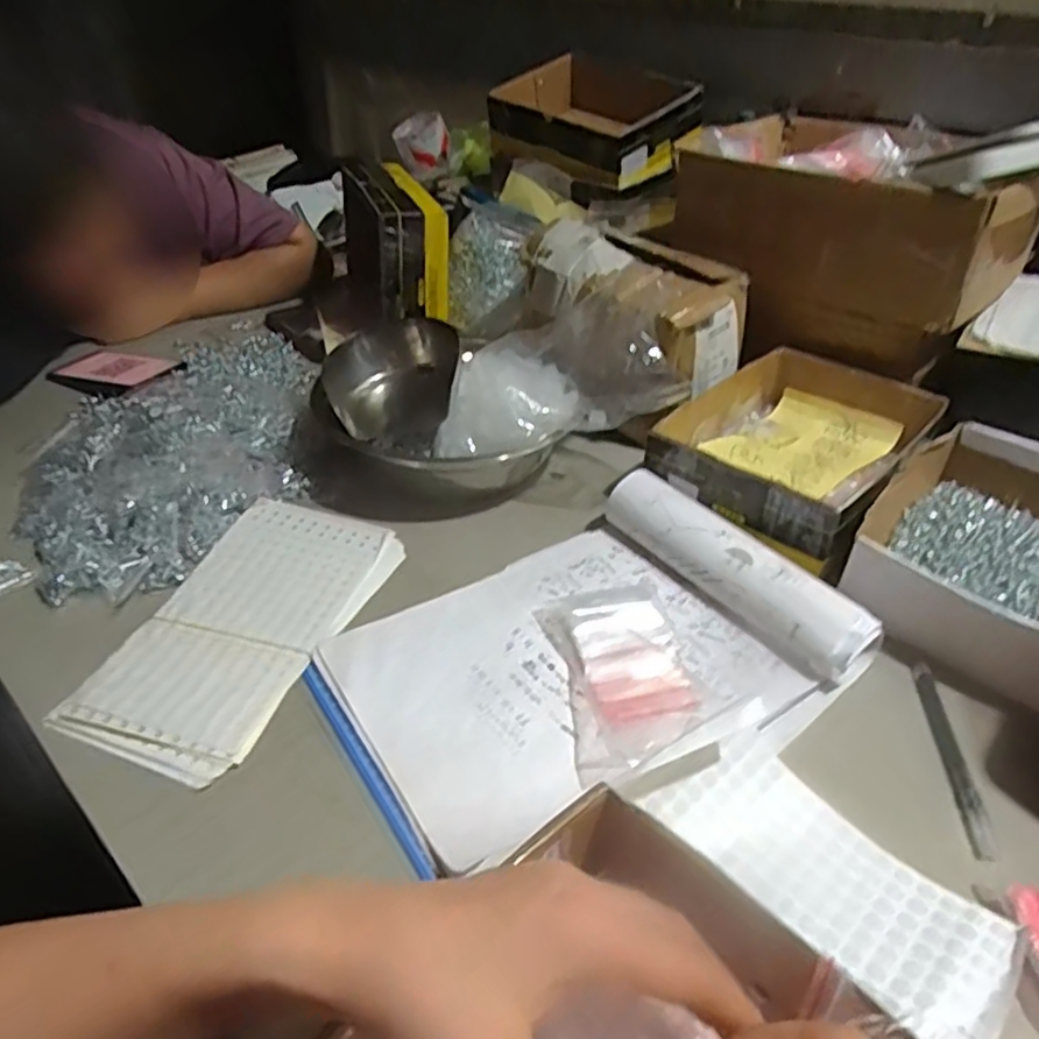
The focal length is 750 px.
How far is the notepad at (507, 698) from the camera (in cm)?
49.5
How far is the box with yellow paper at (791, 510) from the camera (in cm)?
68.5
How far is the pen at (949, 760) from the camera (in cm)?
46.4
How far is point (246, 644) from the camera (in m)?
0.533
